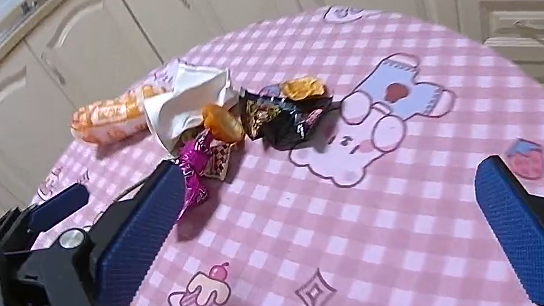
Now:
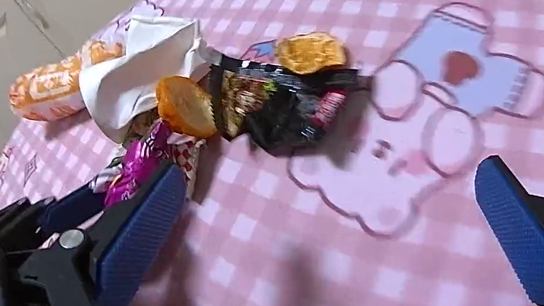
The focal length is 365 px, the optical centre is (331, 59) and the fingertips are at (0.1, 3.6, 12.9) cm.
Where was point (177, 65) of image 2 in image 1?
[214, 97]
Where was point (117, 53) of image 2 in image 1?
[164, 91]
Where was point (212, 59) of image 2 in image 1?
[239, 93]
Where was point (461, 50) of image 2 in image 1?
[398, 82]
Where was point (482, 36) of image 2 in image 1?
[413, 73]
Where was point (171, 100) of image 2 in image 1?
[214, 118]
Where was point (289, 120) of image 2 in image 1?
[290, 127]
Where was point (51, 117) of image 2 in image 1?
[105, 140]
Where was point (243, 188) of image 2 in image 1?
[260, 170]
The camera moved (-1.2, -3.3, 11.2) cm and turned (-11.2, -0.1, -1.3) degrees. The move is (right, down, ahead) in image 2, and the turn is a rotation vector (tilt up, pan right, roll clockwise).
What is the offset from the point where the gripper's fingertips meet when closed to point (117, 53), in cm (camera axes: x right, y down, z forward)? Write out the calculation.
In image 1: (164, 91)
Lens distortion: too large to triangulate
Depth by eye ≈ 24.6 cm
Right of the camera ≈ -16.4 cm
Down from the camera ≈ -0.5 cm
From the fingertips = (right, down, depth) - fingertips = (-16.4, -0.5, 24.6) - (0.1, 3.6, 12.9) = (-16.5, -4.1, 11.7) cm
Would closing now pinch that exact spot? no
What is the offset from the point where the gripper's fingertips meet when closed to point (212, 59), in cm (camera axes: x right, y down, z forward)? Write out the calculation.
In image 1: (239, 93)
Lens distortion: too large to triangulate
Depth by eye ≈ 21.5 cm
Right of the camera ≈ -7.3 cm
Down from the camera ≈ 0.0 cm
From the fingertips = (right, down, depth) - fingertips = (-7.3, 0.0, 21.5) - (0.1, 3.6, 12.9) = (-7.4, -3.6, 8.6) cm
Would closing now pinch that exact spot? no
